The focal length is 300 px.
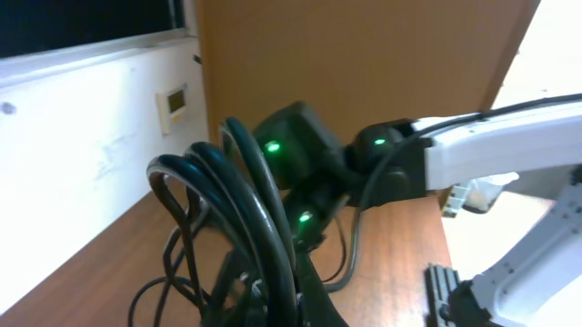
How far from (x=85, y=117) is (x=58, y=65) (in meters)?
0.106

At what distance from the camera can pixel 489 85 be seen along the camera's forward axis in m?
0.749

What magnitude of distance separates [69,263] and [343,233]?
60.3 centimetres

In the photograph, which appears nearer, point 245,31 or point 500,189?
point 245,31

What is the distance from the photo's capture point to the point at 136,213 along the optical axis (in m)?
0.759

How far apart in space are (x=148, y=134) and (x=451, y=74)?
2.680ft

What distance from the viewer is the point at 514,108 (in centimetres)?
28.4

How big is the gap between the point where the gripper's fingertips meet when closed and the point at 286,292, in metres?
0.028

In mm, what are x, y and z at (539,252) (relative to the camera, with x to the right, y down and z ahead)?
(283, 102, 333)

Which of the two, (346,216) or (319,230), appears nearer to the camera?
(319,230)

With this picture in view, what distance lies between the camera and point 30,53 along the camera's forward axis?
55.1 centimetres

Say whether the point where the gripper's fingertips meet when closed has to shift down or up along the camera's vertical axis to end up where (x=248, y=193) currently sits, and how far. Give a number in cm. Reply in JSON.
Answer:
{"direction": "up", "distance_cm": 2.7}

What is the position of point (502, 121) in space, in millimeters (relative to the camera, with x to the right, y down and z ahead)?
(195, -40, 271)

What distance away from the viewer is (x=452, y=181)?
0.280 meters

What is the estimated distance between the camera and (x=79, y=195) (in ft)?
2.037

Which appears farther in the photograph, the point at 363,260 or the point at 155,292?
the point at 363,260

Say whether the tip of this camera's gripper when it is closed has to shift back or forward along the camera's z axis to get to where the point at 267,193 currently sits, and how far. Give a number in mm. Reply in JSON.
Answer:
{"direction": "back", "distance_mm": 17}

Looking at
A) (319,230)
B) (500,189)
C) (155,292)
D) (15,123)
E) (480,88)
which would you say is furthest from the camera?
(500,189)

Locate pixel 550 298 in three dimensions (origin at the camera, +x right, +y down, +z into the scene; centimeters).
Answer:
(31.0, 16.1, 35.0)

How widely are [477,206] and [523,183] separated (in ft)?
1.630

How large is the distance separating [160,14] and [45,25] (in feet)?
1.195

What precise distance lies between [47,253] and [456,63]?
1.019 m

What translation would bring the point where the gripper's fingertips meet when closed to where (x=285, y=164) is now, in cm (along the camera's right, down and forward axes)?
(-0.4, -3.3, 18.8)

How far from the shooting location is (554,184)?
2.362 m

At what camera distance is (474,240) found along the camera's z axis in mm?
2007

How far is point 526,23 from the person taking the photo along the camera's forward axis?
66.8cm

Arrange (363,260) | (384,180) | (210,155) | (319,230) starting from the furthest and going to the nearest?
1. (363,260)
2. (319,230)
3. (384,180)
4. (210,155)
